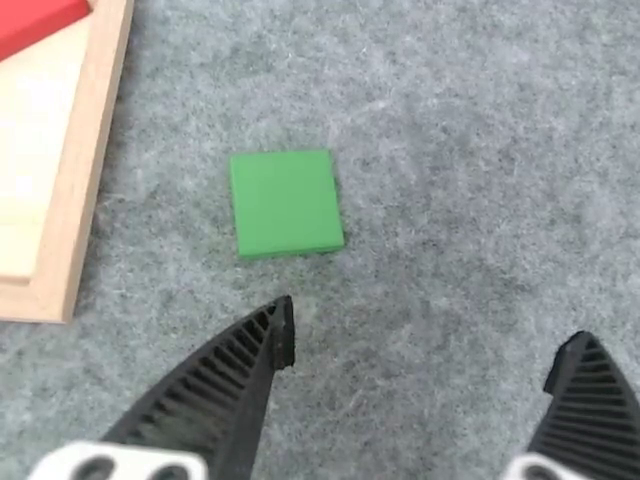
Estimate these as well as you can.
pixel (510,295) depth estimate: 170 mm
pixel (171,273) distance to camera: 152 mm
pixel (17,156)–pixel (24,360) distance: 67 mm
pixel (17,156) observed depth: 152 mm
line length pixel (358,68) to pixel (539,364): 132 mm
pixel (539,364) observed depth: 165 mm
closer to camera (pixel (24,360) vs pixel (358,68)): pixel (24,360)
